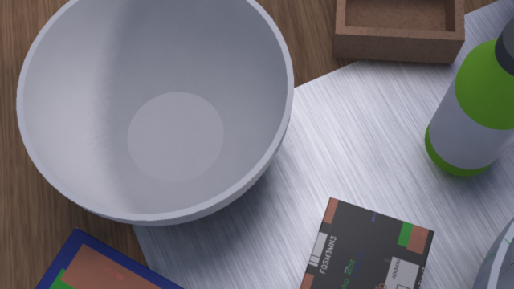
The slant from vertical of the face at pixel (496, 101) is 23 deg.
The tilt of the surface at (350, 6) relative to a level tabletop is 0 deg.
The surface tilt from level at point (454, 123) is 90 deg.
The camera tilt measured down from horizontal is 69 deg.
